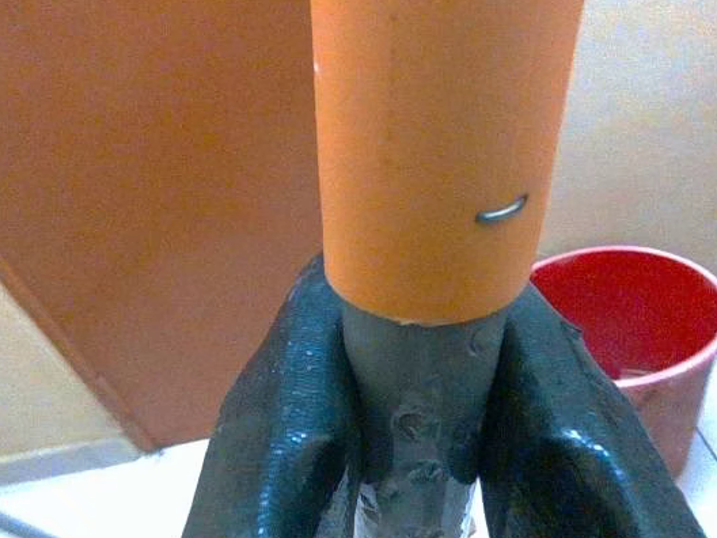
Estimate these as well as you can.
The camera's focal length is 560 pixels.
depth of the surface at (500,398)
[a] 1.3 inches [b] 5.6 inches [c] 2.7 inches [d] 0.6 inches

[c] 2.7 inches

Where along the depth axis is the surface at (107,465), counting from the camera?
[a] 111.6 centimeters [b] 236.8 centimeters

[a] 111.6 centimeters

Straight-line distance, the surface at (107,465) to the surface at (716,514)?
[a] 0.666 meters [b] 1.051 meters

[b] 1.051 meters

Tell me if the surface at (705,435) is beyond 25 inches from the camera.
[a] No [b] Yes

[b] Yes

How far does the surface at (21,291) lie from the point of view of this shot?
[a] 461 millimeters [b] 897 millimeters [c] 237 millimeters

[b] 897 millimeters

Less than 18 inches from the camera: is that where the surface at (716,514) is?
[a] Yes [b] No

[b] No

